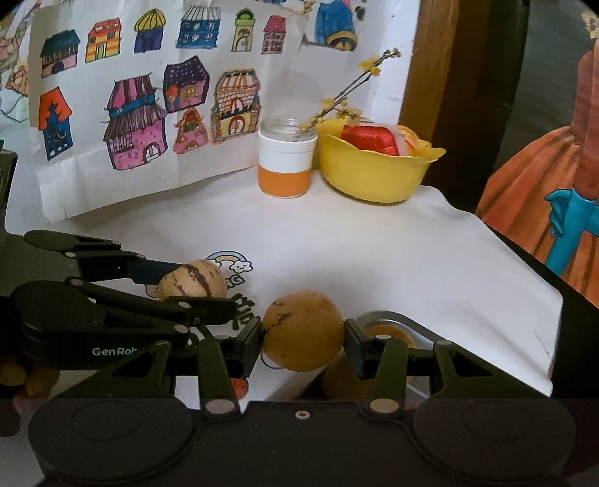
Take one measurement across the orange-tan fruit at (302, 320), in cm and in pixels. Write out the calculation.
Physical span ≈ 4.0 cm
Endpoints: (302, 291), (302, 371)
Span in pixels = 371 − 291 = 80 px
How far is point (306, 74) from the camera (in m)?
0.37
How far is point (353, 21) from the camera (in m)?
0.35
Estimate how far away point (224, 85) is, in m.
0.30
